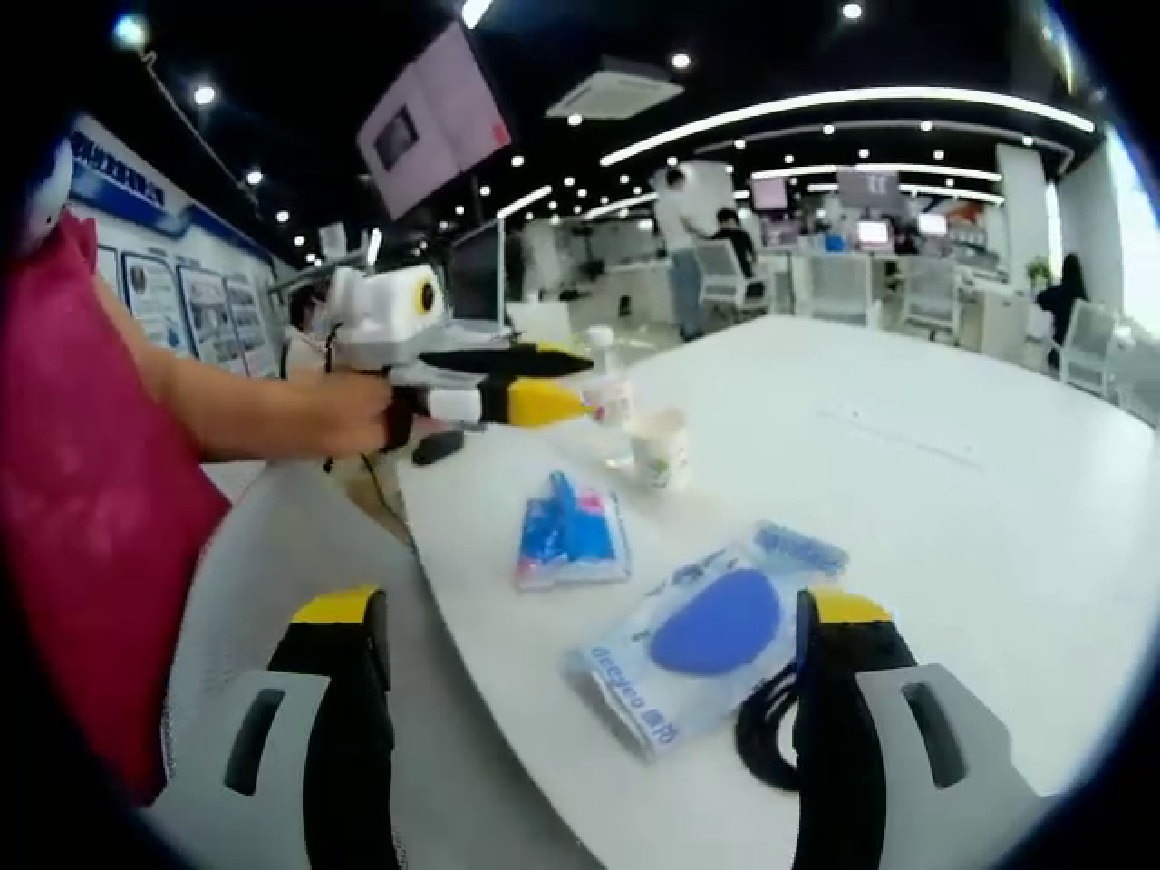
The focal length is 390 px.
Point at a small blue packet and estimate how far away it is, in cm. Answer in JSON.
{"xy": [573, 542], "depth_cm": 33.9}
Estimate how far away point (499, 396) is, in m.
0.233
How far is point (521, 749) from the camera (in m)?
0.189
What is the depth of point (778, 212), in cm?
281.8
